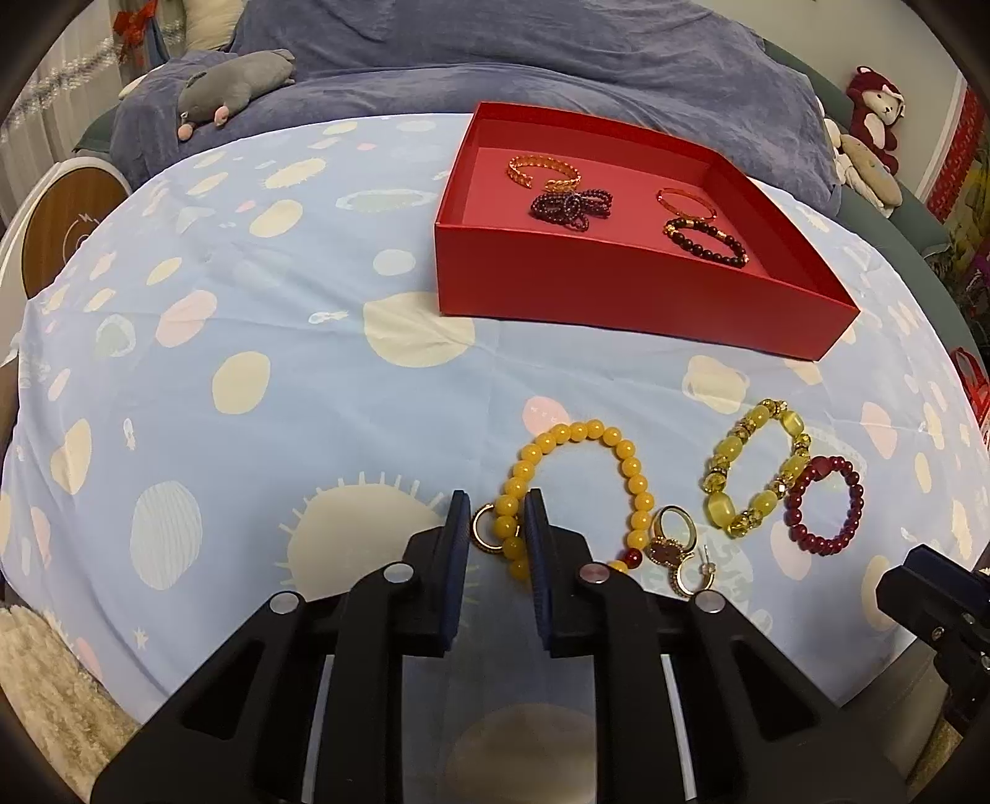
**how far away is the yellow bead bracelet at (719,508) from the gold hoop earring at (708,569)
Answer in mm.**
~25 mm

